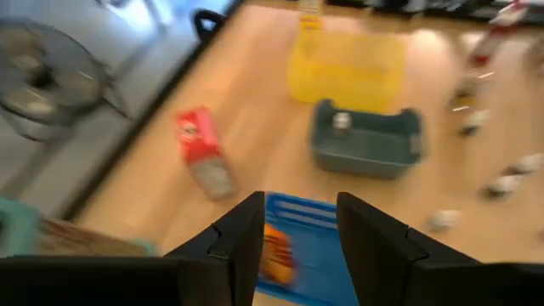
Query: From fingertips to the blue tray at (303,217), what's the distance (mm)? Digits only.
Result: 264
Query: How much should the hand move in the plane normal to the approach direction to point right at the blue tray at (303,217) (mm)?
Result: 27 right, 145 down
